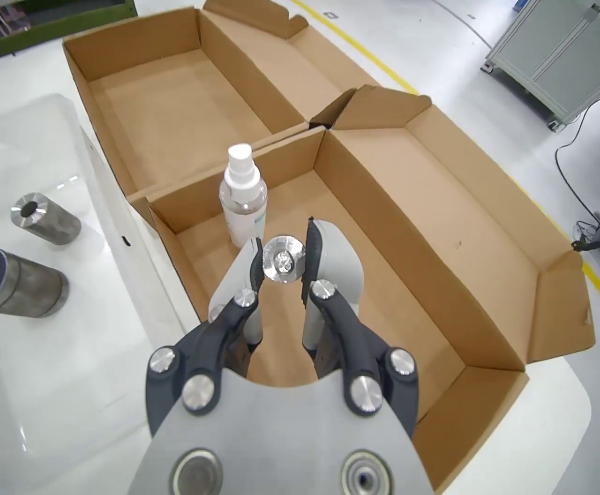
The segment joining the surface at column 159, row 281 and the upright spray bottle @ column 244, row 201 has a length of 14 centimeters.
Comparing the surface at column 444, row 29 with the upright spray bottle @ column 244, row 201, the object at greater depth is the surface at column 444, row 29.
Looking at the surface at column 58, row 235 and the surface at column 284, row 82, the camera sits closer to the surface at column 58, row 235.
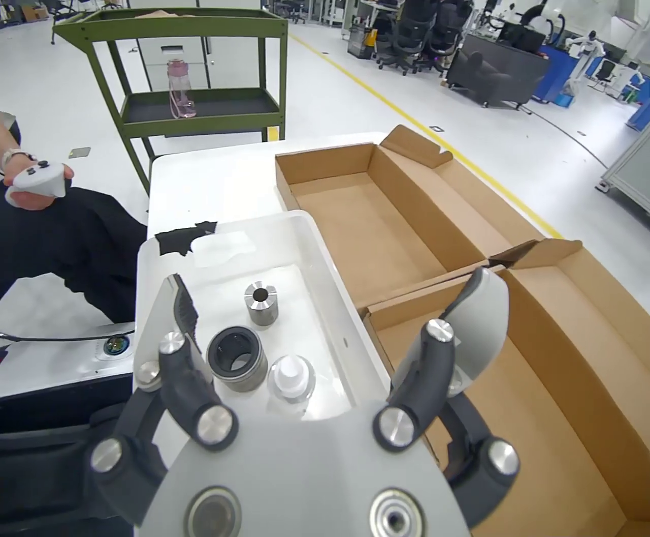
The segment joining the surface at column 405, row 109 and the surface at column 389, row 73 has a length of 129 centimeters.
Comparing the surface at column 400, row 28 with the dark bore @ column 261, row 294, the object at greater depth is the surface at column 400, row 28.
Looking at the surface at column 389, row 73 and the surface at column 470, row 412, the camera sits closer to the surface at column 470, row 412.
